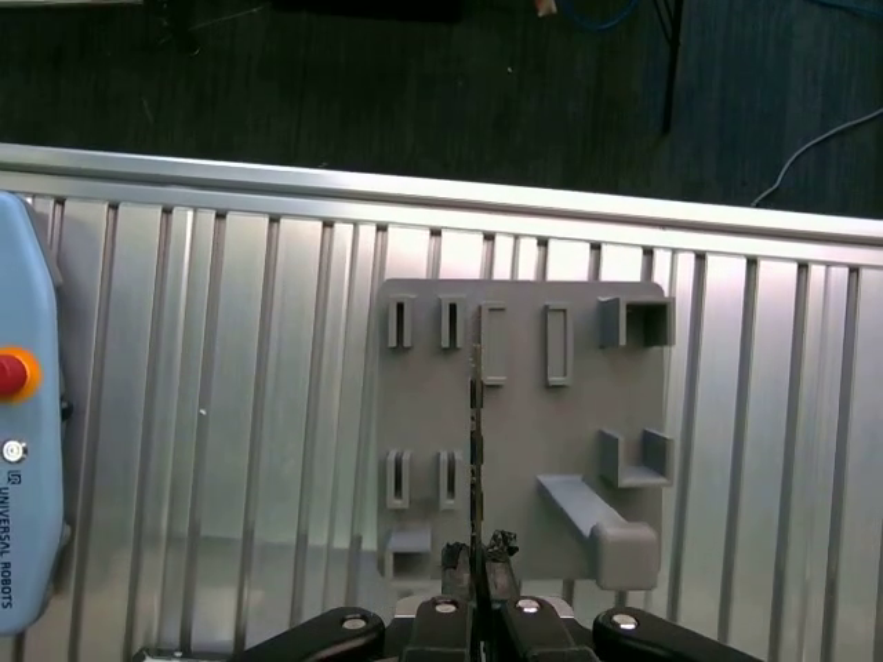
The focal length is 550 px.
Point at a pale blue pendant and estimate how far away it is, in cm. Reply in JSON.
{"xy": [28, 454], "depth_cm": 35.3}
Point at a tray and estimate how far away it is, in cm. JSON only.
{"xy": [524, 413], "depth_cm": 39.3}
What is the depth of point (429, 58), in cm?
121.7
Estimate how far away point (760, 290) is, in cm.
40.6
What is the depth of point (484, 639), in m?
0.132
